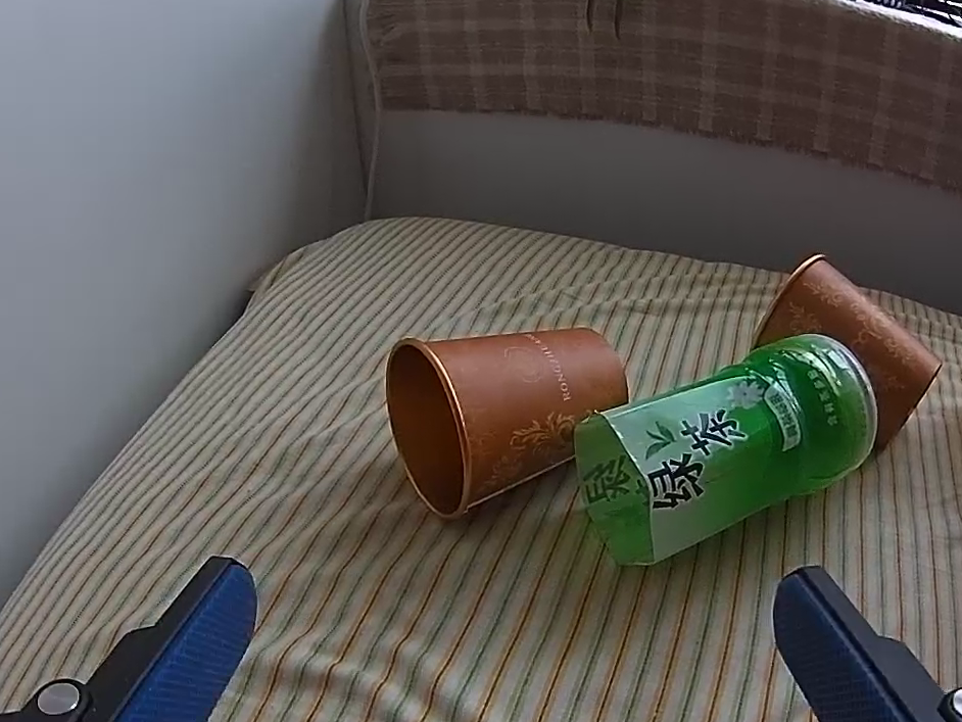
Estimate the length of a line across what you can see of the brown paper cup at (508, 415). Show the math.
Physical size ≈ 5.7 cm
Opposite edges: (503, 335), (513, 485)
Size in the image = √((513 - 503)² + (485 - 335)²) = 150 px
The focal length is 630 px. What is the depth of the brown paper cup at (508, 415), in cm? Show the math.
Distance from the camera = focal length · physical size / size in the image = 630 · 5.7 / 150 = 23.9 cm
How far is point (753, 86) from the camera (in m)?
0.422
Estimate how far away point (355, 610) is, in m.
0.219
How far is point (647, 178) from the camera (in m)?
0.500
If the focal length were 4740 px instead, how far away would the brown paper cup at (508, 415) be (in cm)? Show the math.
Distance from the camera = focal length · physical size / size in the image = 4740 · 5.7 / 150 = 180.1 cm
